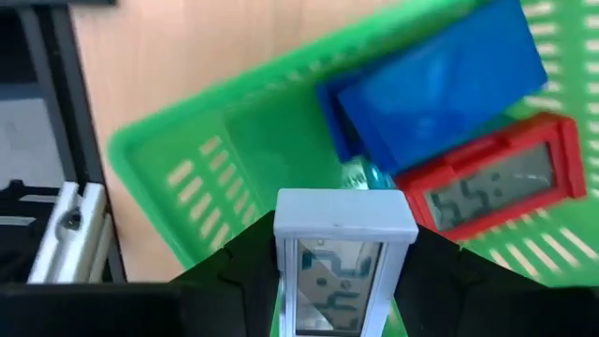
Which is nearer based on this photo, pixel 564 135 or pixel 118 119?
pixel 564 135

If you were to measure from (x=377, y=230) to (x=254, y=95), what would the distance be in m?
0.082

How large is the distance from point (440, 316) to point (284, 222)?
0.133 feet

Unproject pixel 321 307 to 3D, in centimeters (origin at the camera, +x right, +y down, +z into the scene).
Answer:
(0.6, 4.0, 8.7)

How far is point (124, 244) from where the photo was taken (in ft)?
0.515

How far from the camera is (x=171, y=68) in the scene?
12.4 centimetres

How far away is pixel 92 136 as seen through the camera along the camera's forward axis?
13.4 centimetres

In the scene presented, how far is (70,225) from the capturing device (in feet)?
0.449

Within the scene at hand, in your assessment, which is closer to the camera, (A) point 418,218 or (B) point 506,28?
(B) point 506,28

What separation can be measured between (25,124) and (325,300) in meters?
0.150

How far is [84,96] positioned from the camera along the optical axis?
5.01 inches

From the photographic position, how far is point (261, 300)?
7.4 centimetres

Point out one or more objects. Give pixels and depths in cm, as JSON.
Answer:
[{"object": "red framed block", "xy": [487, 191], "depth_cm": 11.2}, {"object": "green tray", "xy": [234, 140], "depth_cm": 13.6}, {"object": "small pale blue framed block", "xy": [342, 245], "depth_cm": 7.6}, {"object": "blue flat block", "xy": [440, 89], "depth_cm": 9.8}]

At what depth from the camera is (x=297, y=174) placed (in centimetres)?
14.3

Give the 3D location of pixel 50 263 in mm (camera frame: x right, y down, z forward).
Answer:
(-108, 40, 129)

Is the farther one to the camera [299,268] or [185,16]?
[185,16]

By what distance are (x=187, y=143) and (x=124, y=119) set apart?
1.12 inches

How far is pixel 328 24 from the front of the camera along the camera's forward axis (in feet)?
0.392
